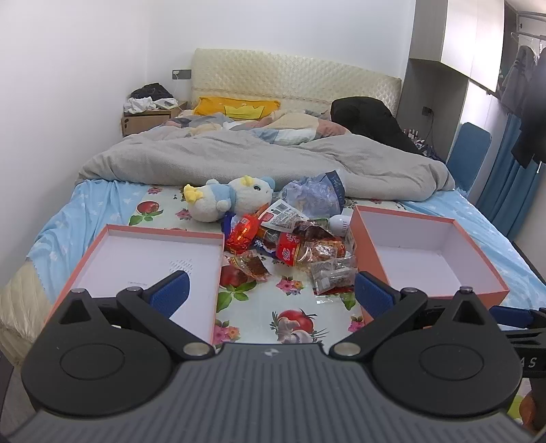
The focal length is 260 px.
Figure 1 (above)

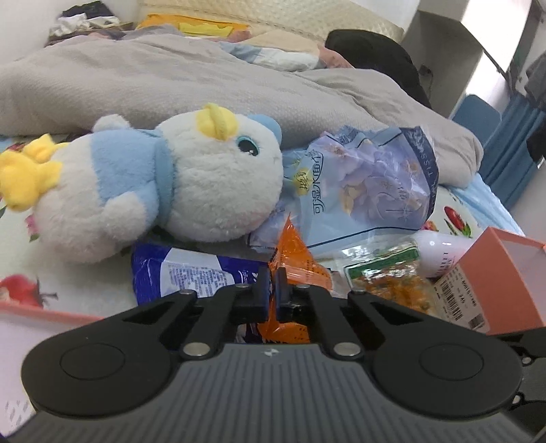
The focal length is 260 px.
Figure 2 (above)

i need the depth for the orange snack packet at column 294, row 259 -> roughly 0.164m
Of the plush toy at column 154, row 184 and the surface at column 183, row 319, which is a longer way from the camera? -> the plush toy at column 154, row 184
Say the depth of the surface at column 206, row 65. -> roughly 0.402m
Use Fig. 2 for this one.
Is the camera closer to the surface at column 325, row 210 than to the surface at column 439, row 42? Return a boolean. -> true
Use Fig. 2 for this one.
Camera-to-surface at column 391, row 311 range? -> roughly 0.082m
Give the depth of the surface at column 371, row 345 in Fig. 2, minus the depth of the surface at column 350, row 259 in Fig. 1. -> -0.482m
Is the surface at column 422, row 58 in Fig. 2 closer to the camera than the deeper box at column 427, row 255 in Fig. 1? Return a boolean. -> false
